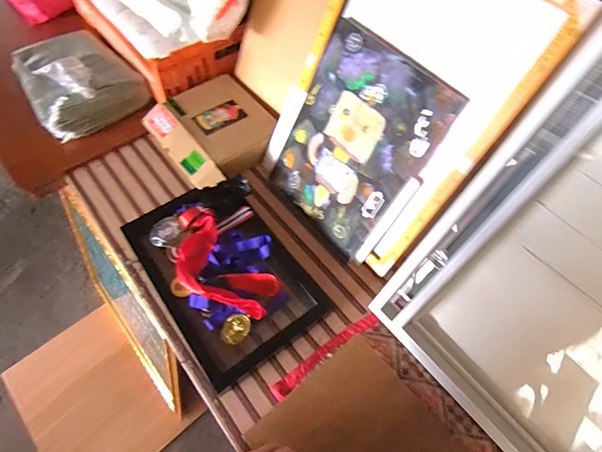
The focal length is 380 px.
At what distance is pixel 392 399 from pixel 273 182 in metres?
0.540

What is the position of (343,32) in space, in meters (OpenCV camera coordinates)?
(0.083, -0.379, 0.731)

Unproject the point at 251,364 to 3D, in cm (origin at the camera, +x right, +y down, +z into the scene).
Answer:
(-9.1, 25.4, 69.1)

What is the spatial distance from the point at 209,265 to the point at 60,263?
4.015ft

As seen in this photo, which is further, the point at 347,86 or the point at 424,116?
the point at 347,86

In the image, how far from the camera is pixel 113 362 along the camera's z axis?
1.402 m

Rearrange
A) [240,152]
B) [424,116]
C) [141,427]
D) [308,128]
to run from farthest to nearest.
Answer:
[141,427] > [240,152] > [308,128] > [424,116]

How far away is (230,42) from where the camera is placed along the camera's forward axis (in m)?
1.013

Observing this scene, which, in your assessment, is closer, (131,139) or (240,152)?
(240,152)

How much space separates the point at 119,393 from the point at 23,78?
3.531 ft

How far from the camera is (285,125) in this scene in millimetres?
881

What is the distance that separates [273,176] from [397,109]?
358 mm

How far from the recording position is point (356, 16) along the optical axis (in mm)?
727

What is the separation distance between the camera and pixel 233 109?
3.228 feet

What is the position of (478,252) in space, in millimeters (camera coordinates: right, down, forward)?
(277, 41, 585)

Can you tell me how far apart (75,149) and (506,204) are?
3.286 ft

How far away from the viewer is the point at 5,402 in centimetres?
137.5

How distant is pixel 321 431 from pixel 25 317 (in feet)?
4.954

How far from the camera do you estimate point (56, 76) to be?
3.359ft

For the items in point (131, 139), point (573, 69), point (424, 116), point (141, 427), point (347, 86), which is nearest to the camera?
point (573, 69)

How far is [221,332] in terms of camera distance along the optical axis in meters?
0.727

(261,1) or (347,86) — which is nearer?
(347,86)

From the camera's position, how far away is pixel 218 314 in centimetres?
72.2
